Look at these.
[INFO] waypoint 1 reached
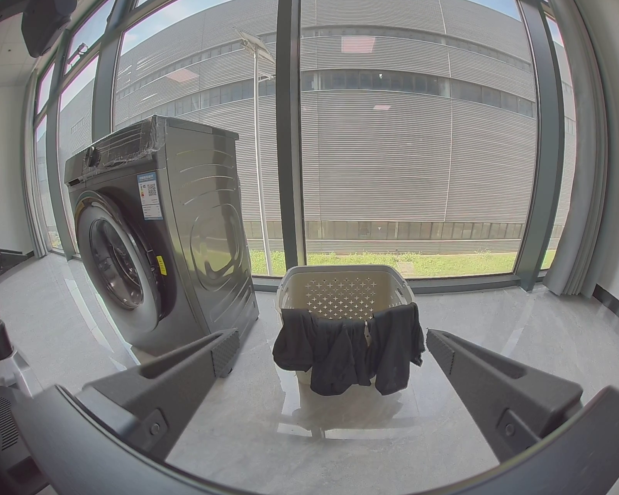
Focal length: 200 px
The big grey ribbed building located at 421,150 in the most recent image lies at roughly 79.3 cm from the camera.
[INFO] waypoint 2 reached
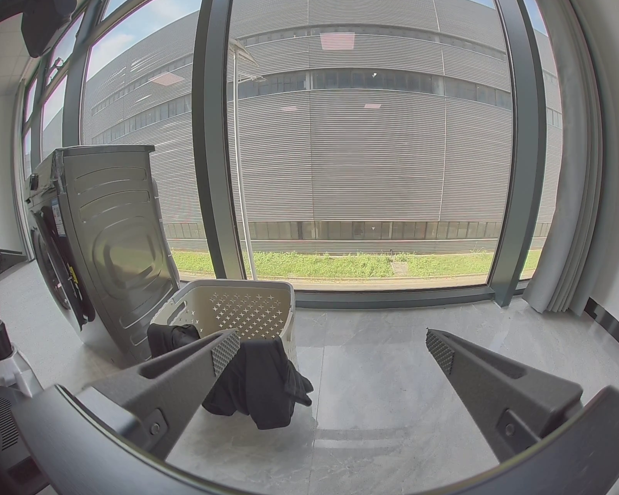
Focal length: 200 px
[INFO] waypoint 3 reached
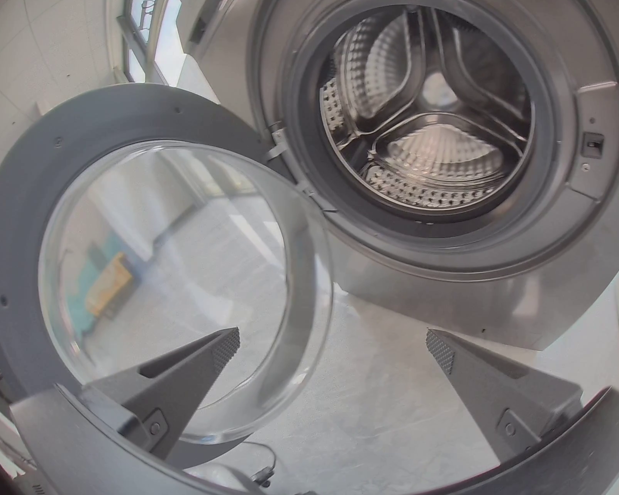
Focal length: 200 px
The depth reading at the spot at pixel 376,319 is 53.4 cm.
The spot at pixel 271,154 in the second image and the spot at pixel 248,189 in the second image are 19.3 cm apart.
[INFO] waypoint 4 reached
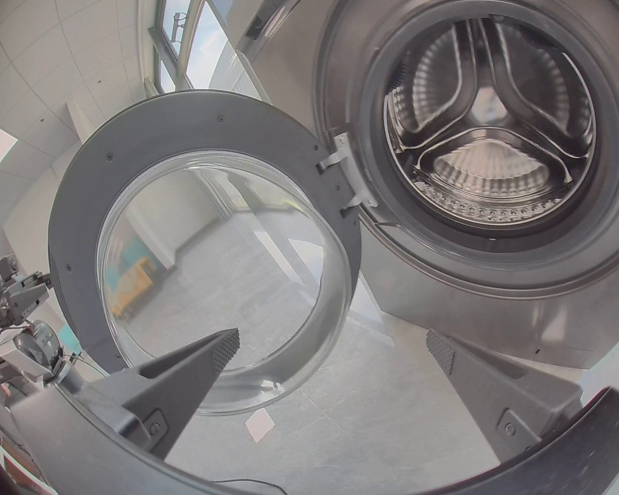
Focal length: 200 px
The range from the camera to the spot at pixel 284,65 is 21.9 cm.
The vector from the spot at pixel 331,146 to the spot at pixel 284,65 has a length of 14.1 cm.
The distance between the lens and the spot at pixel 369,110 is 20.1 cm.
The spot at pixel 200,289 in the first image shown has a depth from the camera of 53.2 cm.
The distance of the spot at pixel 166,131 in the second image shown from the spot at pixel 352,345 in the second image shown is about 133.1 cm.
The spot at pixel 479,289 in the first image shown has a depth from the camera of 95.2 cm.
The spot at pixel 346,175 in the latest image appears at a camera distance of 29.3 cm.
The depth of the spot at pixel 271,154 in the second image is 80.0 cm.
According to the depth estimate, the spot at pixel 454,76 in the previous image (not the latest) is 24.1 cm from the camera.
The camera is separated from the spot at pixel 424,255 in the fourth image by 30.1 cm.
